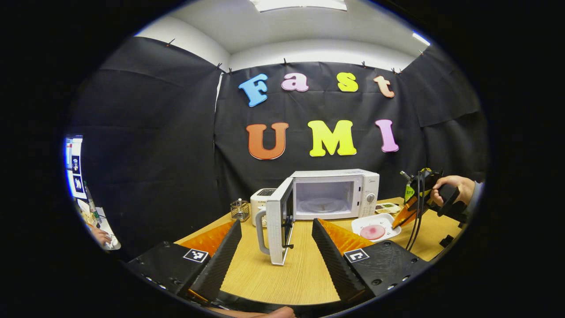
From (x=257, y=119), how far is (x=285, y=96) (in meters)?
0.29

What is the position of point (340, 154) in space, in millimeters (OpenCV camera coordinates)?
(417, -51, 912)

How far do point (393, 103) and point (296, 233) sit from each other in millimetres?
1261

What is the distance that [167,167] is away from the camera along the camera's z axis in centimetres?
64.4

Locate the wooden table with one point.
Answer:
(291, 278)

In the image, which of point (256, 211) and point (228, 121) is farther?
point (228, 121)

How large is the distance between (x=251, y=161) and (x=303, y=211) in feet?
1.83

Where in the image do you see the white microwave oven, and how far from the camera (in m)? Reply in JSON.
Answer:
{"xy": [336, 194], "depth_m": 0.681}

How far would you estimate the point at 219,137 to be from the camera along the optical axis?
99.3 centimetres

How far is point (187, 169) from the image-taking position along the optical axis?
764 mm

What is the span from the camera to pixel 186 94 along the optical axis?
0.72 meters

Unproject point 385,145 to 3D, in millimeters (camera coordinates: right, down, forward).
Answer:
(757, -130, 815)

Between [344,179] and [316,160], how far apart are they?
1.412ft

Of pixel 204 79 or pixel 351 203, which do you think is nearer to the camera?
pixel 351 203

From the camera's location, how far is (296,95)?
3.209 feet

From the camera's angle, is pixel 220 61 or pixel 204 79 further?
pixel 220 61

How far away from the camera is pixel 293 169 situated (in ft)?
3.14

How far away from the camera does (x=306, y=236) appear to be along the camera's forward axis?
0.44 m

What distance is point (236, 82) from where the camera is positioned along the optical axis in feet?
3.35

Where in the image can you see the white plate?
[388, 220]
